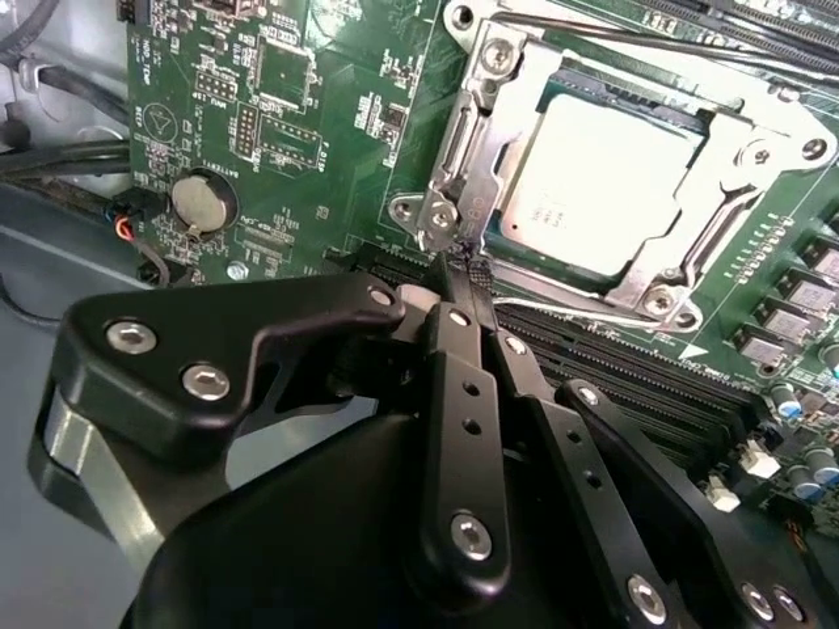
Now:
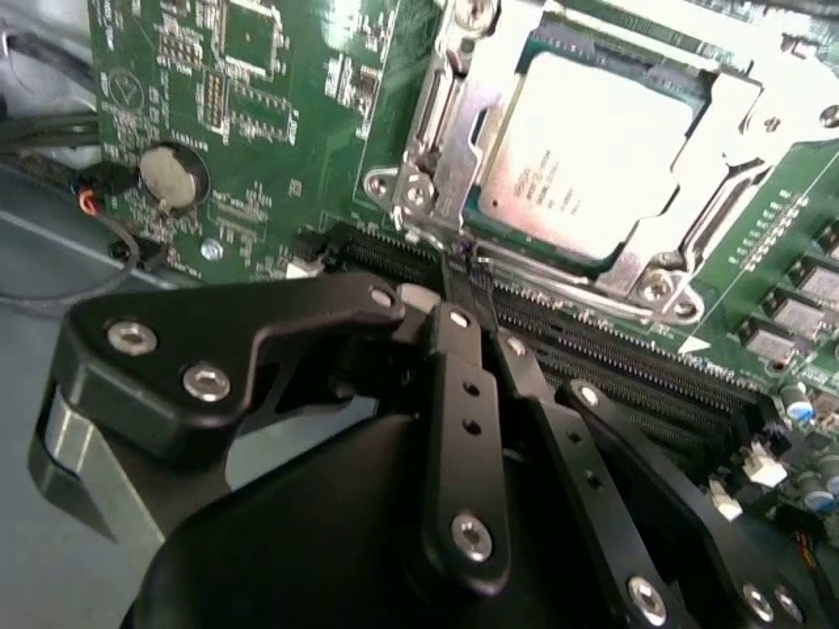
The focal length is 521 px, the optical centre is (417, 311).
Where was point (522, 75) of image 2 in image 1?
[541, 113]
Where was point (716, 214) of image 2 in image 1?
[714, 234]
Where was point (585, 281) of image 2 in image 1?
[595, 295]
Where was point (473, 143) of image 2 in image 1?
[496, 172]
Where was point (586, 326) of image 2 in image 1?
[595, 337]
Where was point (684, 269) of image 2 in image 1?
[686, 283]
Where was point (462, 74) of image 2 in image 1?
[486, 111]
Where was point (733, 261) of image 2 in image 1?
[728, 275]
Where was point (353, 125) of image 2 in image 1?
[380, 155]
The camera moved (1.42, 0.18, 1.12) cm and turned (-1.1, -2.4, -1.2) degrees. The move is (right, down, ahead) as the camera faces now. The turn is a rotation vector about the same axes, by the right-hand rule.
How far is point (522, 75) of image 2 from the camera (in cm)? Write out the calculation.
Match in image 1: (541, 113)
Lens distortion: small
With the camera's turn undone = (541, 113) rotated by (1.1, 2.4, 1.2) degrees = (570, 102)
Disparity in x = 570 - 522 = 48 px
Pixels from centre = 570 - 417 = 153 px
Depth = (focal length · move right - pixels from centre · move ahead) / disparity = (521 · 1.42 - 153 · 1.12) / 48 = (739.82 - 171.36) / 48 = 568.46 / 48 = 11.8 cm
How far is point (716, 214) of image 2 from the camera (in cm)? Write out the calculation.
Match in image 1: (714, 234)
Lens distortion: small
With the camera's turn undone = (714, 234) rotated by (1.1, 2.4, 1.2) degrees = (746, 228)
Disparity in x = 746 - 716 = 30 px
Pixels from centre = 746 - 417 = 329 px
Depth = (focal length · move right - pixels from centre · move ahead) / disparity = (521 · 1.42 - 329 · 1.12) / 30 = (739.82 - 368.48) / 30 = 371.34 / 30 = 12.4 cm
